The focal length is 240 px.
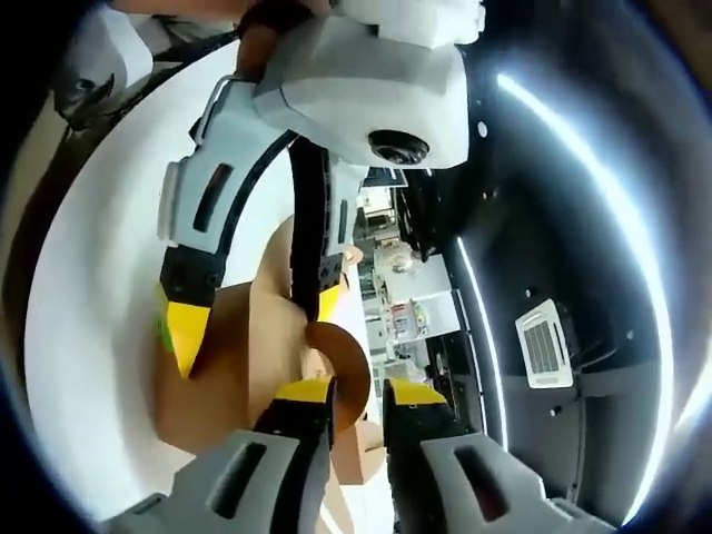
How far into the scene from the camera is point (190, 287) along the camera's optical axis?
2.85 inches

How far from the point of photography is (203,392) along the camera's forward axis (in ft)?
0.271

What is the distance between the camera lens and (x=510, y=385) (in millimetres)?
2739

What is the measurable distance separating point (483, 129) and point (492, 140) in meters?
0.236

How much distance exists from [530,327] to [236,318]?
2.892m

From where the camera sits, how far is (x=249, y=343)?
0.095 metres

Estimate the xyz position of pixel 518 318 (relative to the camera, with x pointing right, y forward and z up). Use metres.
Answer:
(1.942, 2.334, -0.626)

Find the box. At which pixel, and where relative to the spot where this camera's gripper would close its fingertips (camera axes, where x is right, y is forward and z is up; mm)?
(256, 346), offset (-60, -30, 18)

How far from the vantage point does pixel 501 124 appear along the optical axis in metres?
2.047

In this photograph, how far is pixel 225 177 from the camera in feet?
0.230

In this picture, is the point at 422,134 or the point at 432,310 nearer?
the point at 422,134

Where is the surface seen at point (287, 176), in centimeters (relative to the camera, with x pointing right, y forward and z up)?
(-14.9, 43.4, 18.7)

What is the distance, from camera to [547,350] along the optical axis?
172.3 cm

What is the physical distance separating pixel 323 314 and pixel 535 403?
3520 mm

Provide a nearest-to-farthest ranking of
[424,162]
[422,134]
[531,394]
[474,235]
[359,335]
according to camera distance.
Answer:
[422,134] → [424,162] → [359,335] → [531,394] → [474,235]

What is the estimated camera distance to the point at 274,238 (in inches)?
5.36

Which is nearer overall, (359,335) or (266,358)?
(266,358)

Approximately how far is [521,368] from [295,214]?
359.6 centimetres
